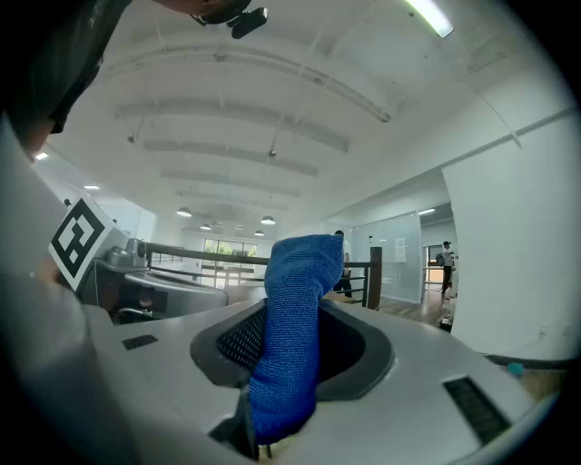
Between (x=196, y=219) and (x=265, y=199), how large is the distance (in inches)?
122.29

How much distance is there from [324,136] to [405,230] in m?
3.13

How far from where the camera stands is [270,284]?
3.98 inches

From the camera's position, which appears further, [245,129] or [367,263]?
[245,129]

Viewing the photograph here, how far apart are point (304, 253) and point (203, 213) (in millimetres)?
6386

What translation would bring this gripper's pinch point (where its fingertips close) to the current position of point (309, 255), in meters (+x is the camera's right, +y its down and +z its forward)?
(0.022, -0.034, 0.006)

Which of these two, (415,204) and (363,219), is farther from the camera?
(363,219)

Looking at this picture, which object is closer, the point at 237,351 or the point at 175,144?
the point at 237,351

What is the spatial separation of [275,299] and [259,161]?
3921mm

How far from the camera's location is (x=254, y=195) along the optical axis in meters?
5.07

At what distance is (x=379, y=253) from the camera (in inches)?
78.54

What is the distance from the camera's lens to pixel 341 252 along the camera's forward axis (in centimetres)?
11.9

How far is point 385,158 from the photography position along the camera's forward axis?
1.85m

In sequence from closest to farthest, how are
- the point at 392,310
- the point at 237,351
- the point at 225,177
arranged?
the point at 237,351
the point at 392,310
the point at 225,177

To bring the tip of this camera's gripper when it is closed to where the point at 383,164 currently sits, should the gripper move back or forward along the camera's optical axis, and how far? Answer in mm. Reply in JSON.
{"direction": "forward", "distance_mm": 1783}

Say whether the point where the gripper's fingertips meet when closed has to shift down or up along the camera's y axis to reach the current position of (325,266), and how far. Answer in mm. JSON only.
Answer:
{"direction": "up", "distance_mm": 25}

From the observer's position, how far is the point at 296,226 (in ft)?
17.25

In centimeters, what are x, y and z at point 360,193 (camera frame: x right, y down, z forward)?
(131.3, -72.0, 236.9)

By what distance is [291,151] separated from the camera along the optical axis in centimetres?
317.3

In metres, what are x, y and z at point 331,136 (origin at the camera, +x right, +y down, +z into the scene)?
(0.894, -2.087, 2.585)

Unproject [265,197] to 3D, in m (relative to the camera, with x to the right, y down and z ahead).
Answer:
(-0.970, -1.337, 5.148)

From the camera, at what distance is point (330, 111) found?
1.99 metres

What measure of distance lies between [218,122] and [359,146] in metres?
3.08

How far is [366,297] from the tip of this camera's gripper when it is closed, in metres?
2.27

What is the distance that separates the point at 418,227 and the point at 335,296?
3.37 meters

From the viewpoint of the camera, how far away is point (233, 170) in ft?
12.41

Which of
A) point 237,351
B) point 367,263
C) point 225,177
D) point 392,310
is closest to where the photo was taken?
point 237,351
